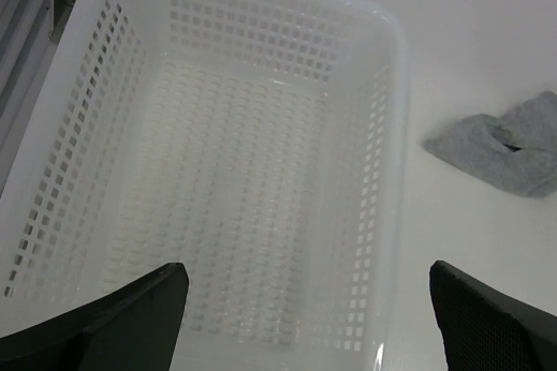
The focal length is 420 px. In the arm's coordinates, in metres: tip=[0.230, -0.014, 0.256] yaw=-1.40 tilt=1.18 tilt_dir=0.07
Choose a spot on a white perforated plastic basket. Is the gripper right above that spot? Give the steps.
White perforated plastic basket: at (216, 131)
Going straight down, the gripper lands at: (246, 318)
Error right in the picture ~ -0.038 m
Error up in the picture ~ 0.179 m
Picture right, in the arm's axes = (cos(yaw), sin(yaw)) = (cos(-1.40), sin(-1.40)) = (0.170, -0.985)
Picture up, in the arm's axes = (-sin(yaw), cos(yaw)) = (0.985, 0.170)
Move = error right * picture right + error up * picture up = -0.038 * (0.170, -0.985) + 0.179 * (0.985, 0.170) = (0.170, 0.068) m
Target = tip + move = (0.230, -0.014) + (0.170, 0.068) = (0.400, 0.054) m
Distance to move = sqrt(0.170**2 + 0.068**2) = 0.183 m
Lined up (within 0.02 m)? 0.183 >= 0.02, so no
